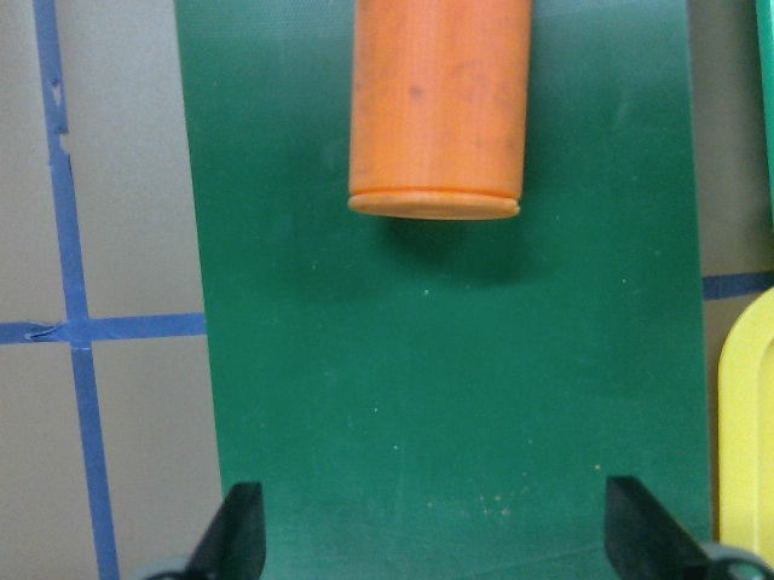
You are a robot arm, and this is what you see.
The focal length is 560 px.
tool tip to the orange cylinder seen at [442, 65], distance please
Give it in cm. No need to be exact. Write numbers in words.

eleven centimetres

